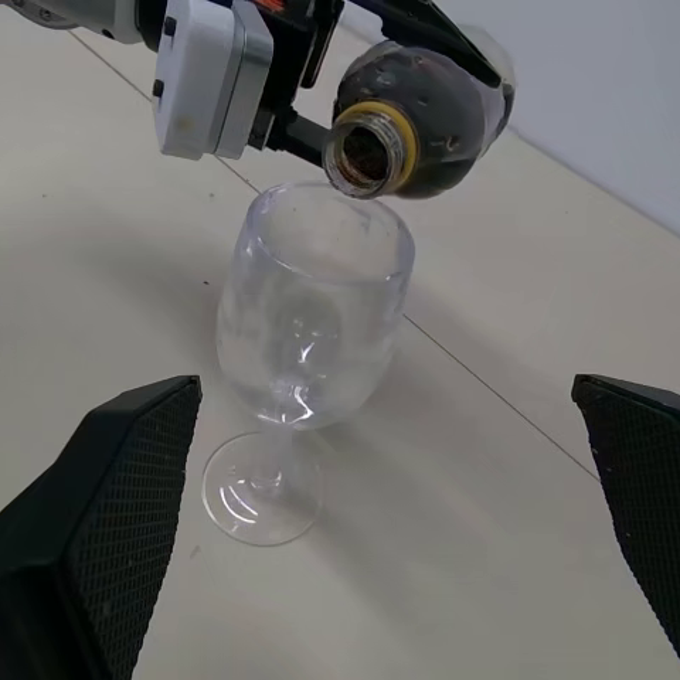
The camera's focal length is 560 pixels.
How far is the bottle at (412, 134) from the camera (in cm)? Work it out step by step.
True size: about 5.5 cm
Opposite edges: (395, 194), (437, 54)
Apparent size = sqrt((437 - 395)^2 + (194 - 54)^2) = 146 px
Distance = focal length * true size / apparent size = 560 * 5.5 / 146 = 21.1 cm
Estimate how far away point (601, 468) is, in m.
0.09
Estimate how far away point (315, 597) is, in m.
0.28
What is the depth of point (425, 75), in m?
0.20
